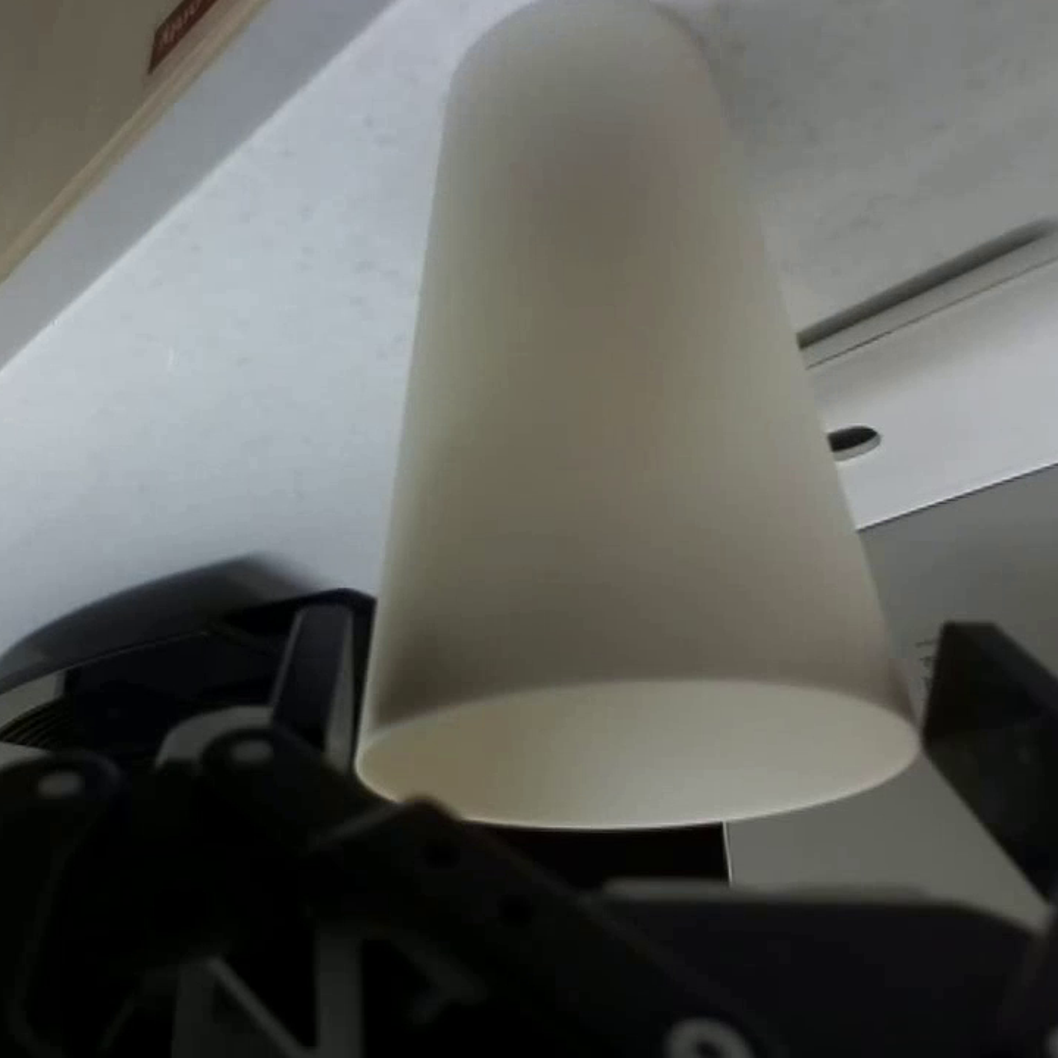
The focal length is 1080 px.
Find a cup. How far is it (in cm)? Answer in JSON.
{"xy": [616, 412], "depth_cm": 15.6}
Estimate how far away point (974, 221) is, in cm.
27.3
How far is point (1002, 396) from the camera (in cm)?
30.4
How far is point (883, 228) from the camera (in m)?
0.275
